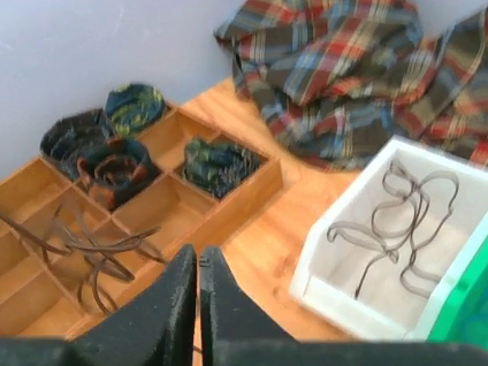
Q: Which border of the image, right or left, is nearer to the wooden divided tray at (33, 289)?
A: Left.
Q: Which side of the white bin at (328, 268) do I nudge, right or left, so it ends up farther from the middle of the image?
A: Left.
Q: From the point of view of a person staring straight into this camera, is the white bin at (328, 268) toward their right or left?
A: Left.
